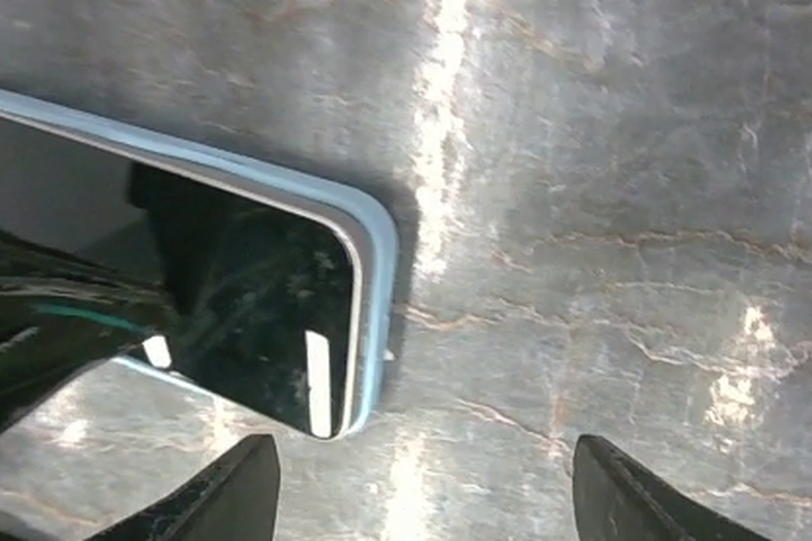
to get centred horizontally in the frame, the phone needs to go right.
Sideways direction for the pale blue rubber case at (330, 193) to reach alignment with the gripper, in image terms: right.
